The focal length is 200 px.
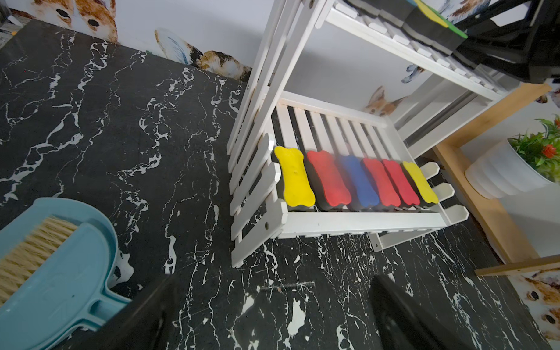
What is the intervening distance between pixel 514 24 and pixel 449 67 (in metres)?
0.082

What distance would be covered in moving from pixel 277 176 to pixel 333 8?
0.129 meters

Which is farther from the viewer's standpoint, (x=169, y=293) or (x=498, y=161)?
(x=498, y=161)

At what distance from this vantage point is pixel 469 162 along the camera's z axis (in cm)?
66.5

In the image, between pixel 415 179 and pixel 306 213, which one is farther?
pixel 415 179

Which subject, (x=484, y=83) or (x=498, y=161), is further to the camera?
(x=498, y=161)

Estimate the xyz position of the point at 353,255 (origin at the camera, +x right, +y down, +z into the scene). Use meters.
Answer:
(0.135, 0.139, 0.386)

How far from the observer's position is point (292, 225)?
19.8 centimetres

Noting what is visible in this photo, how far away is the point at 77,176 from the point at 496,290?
86.3cm

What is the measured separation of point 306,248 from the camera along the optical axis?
0.354m

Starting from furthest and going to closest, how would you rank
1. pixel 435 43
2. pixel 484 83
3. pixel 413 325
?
pixel 484 83
pixel 435 43
pixel 413 325

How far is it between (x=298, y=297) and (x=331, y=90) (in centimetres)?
52.6

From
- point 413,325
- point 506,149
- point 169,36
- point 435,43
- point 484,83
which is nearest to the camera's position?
point 413,325

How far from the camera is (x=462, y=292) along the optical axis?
0.458m

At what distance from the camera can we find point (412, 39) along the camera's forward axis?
19.1 centimetres

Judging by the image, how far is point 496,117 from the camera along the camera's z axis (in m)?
0.597

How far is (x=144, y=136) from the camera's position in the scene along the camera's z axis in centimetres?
33.5

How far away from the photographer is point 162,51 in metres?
0.457

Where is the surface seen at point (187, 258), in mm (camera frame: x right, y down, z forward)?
(-124, 104, 274)

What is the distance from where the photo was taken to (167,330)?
9.2cm

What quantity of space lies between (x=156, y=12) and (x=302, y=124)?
380mm

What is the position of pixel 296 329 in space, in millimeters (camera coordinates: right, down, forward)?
(21, 197, 285)

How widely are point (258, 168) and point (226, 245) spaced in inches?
5.40
